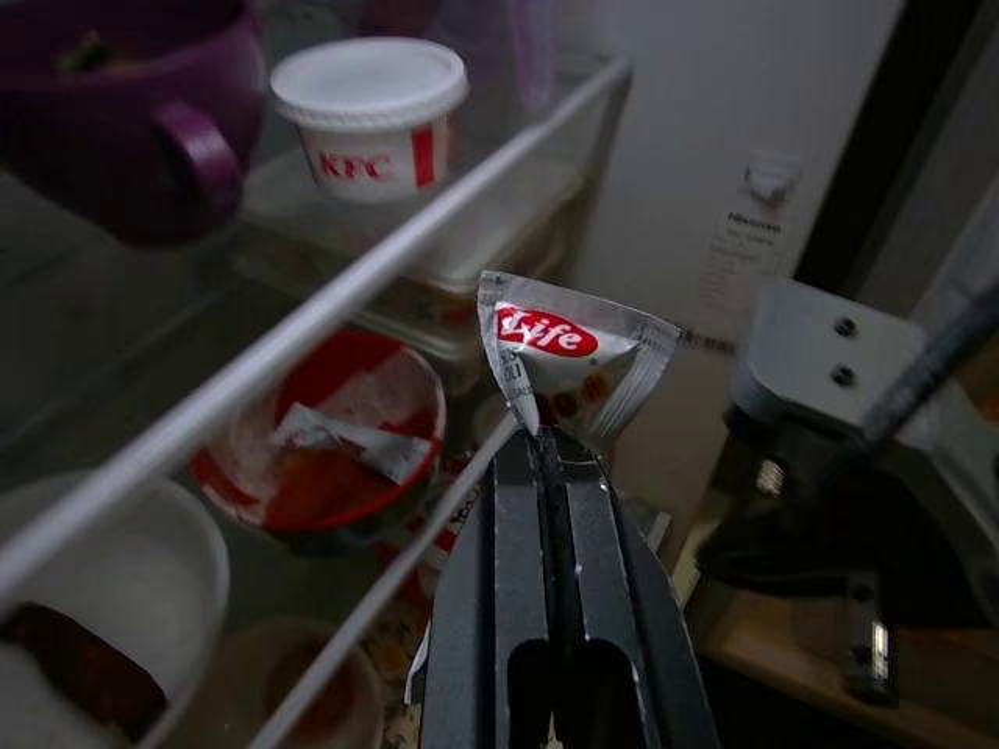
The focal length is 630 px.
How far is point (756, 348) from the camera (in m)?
0.138
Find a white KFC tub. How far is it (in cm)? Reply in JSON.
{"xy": [370, 111], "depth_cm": 18.9}
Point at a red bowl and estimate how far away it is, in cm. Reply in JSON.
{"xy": [322, 453], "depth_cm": 28.2}
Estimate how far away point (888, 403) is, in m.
0.134
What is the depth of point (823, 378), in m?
0.136
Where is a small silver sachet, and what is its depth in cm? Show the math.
Pixel: (570, 362)
Opposite edges: (483, 339), (653, 391)
Size in the image = sqrt((653 - 483)**2 + (391 - 339)**2) = 178 px
Actual size ~ 3.5 cm
Distance = focal length * actual size / size in the image = 630 * 3.5 / 178 = 12.4 cm
